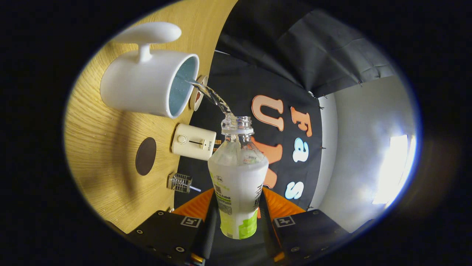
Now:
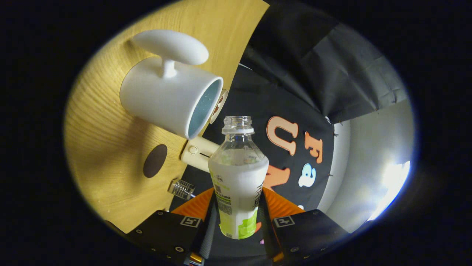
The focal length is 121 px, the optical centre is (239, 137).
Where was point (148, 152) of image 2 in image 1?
[137, 148]
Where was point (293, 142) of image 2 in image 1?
[280, 118]
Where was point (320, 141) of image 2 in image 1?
[307, 114]
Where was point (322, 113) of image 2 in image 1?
[305, 88]
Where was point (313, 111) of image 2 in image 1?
[296, 87]
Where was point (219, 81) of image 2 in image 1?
[194, 58]
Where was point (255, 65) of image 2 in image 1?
[232, 50]
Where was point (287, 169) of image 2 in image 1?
[279, 145]
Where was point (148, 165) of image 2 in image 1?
[139, 161]
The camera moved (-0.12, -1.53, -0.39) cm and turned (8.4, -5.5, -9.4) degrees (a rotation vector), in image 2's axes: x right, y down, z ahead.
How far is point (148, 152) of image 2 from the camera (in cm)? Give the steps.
In image 1: (137, 148)
Lens distortion: too large to triangulate
Depth ≈ 19.3 cm
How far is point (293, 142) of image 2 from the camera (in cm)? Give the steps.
In image 1: (280, 118)
Lens distortion: too large to triangulate
Depth ≈ 90.2 cm
